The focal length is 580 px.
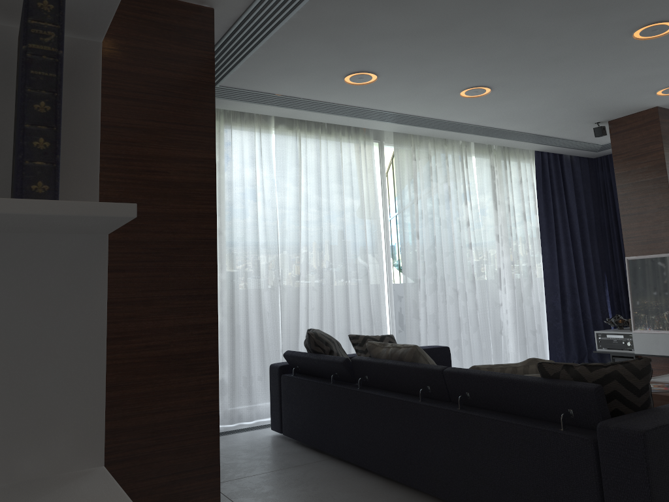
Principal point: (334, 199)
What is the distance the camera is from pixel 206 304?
2.86 metres

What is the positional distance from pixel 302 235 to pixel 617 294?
14.1ft

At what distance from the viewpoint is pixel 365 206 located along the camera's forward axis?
556cm

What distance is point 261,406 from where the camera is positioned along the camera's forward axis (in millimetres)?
4696

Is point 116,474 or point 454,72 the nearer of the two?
point 116,474

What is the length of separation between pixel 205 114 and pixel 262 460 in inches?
83.3

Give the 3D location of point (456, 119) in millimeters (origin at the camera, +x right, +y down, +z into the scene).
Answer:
(1151, -753, 5422)

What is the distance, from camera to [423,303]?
5663 mm

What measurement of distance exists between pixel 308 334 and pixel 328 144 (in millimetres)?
2177

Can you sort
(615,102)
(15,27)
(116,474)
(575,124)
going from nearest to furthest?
1. (15,27)
2. (116,474)
3. (615,102)
4. (575,124)

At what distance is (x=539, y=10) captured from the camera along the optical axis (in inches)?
132

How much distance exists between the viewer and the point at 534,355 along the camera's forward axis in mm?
6321

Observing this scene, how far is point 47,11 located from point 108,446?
2256 mm

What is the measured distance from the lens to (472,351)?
585 cm

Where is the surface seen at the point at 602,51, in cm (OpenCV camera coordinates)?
(185, -102, 399)

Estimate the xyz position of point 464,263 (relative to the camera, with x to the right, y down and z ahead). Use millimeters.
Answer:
(1361, 674, 6058)

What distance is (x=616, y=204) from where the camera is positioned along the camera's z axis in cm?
708

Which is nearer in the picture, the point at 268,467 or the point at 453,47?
the point at 268,467

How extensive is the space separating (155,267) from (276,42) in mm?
1633

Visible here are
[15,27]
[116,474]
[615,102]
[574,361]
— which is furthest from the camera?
[574,361]

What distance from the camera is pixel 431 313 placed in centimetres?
571

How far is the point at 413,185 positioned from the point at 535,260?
74.5 inches
